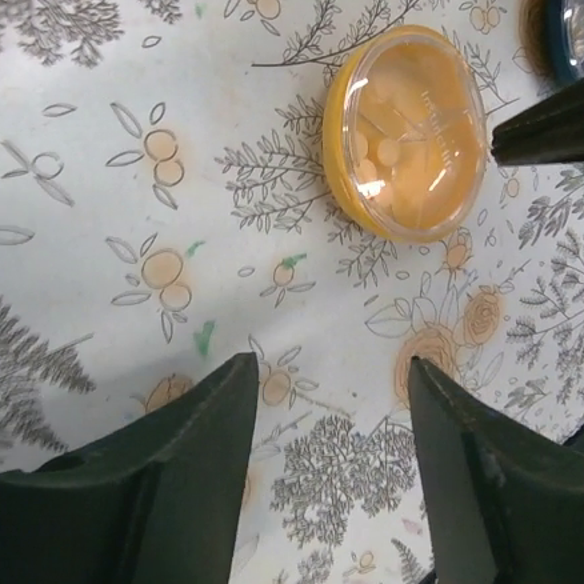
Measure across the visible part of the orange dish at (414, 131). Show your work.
True size ≈ 7.4 cm
Edge pixels: (405, 26), (405, 242)
Apparent size = 242 - 26 = 216 px
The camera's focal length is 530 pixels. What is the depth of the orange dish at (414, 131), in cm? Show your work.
Depth = focal length * true size / apparent size = 530 * 7.4 / 216 = 18.2 cm
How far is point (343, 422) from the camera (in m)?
0.214
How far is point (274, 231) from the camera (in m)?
0.180
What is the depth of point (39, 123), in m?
0.135
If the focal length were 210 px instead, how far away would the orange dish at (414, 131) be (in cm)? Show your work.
Depth = focal length * true size / apparent size = 210 * 7.4 / 216 = 7.2 cm
